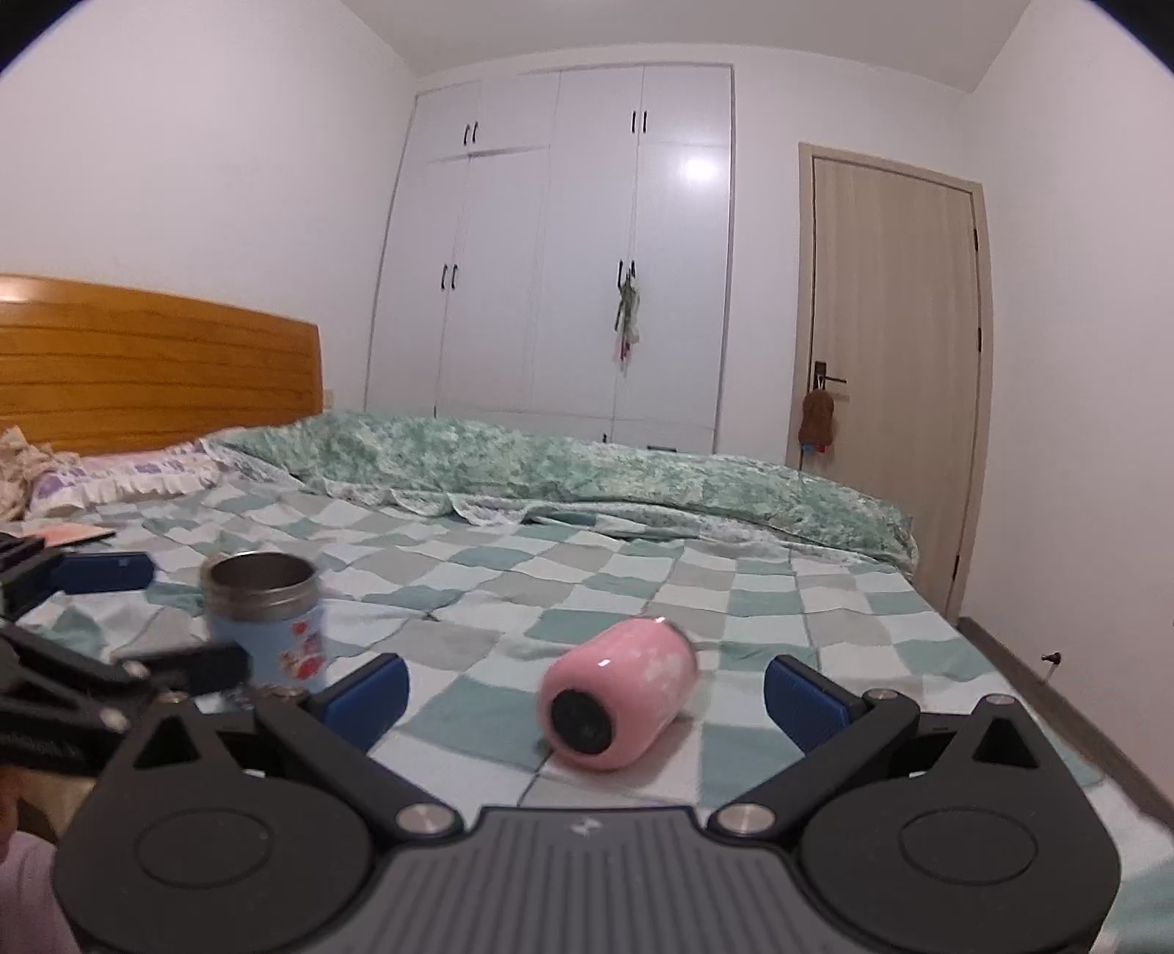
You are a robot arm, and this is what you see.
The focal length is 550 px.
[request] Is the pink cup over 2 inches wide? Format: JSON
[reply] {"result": true}
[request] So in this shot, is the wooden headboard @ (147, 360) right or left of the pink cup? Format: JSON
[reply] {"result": "left"}
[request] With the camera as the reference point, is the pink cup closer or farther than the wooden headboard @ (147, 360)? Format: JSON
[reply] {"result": "closer"}
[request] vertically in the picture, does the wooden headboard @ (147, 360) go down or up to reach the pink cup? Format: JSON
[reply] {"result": "down"}
